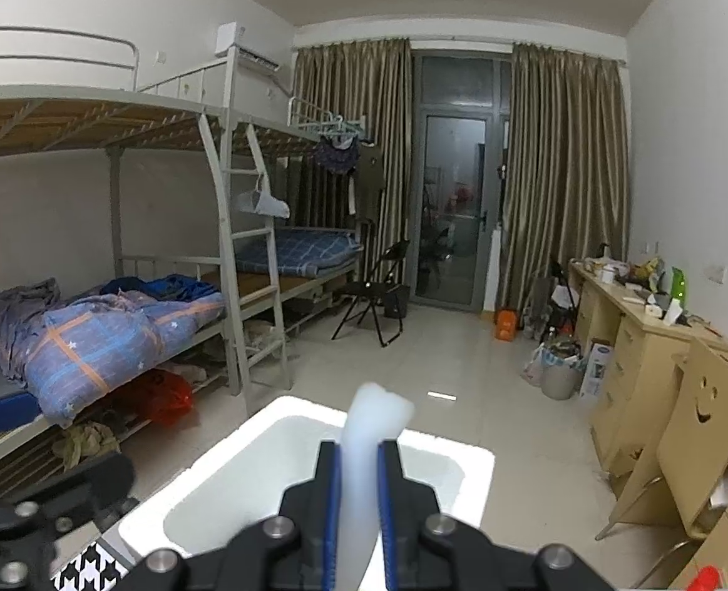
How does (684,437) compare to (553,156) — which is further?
(553,156)

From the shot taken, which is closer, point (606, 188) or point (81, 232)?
point (81, 232)

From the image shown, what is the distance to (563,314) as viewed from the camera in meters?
2.569

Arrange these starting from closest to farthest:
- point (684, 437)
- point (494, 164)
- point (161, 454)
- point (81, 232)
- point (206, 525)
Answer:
1. point (206, 525)
2. point (684, 437)
3. point (161, 454)
4. point (81, 232)
5. point (494, 164)

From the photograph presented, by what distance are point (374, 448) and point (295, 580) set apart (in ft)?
0.195

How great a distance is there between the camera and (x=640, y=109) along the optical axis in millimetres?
2395

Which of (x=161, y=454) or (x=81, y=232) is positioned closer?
(x=161, y=454)

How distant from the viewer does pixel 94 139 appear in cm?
160.1

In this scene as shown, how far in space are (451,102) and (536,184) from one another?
3.719 ft

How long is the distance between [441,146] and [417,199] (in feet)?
1.939

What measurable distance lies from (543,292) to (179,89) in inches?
125.96

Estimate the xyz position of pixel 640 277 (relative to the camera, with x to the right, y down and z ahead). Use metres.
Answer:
(1.838, -0.197, 2.091)

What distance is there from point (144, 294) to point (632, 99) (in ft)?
13.297

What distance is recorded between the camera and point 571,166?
9.553 ft

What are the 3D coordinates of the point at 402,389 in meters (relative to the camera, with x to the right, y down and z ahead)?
(0.223, 0.537, 2.142)

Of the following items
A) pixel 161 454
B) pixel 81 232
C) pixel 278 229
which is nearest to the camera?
pixel 161 454

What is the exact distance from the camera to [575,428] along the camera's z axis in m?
1.781

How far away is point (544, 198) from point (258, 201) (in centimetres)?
247.2

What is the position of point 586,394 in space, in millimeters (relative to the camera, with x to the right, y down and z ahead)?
(1388, 569, 2042)

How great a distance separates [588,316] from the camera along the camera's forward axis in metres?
2.196

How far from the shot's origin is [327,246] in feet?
10.753

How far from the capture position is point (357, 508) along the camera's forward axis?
0.102m

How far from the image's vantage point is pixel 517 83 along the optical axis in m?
2.909
